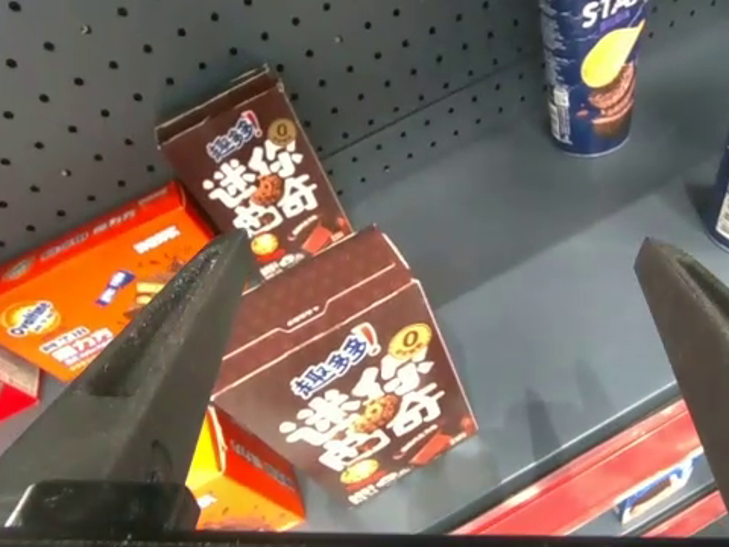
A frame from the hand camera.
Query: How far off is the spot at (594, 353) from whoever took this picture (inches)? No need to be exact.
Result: 12 inches
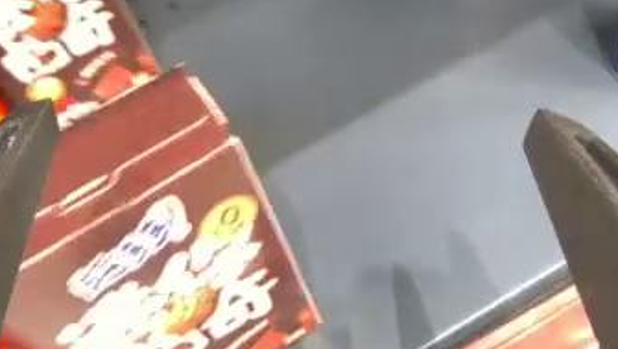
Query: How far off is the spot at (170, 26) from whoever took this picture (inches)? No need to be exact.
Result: 18 inches
